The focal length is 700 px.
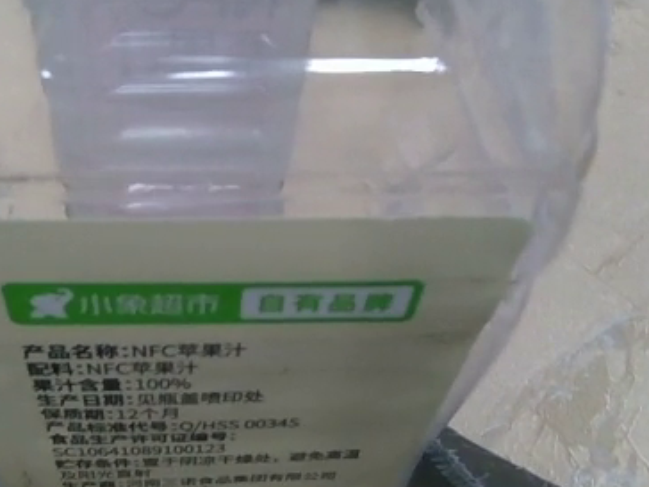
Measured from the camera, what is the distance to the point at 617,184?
33.1 centimetres

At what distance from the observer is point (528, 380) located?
0.252m

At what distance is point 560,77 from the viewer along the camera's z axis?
359 mm

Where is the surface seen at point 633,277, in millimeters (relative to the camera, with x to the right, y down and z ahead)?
(123, 14, 295)

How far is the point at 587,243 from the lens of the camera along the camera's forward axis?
302 millimetres

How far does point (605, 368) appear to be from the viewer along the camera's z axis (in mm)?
263

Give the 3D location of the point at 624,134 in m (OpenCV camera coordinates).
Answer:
(0.142, -0.051, 0.356)

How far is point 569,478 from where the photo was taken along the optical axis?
23.1 cm

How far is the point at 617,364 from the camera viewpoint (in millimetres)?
265

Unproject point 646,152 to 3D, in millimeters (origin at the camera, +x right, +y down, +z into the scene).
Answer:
(150, -42, 350)

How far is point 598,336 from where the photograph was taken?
10.71 inches

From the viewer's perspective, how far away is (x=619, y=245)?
0.305 m
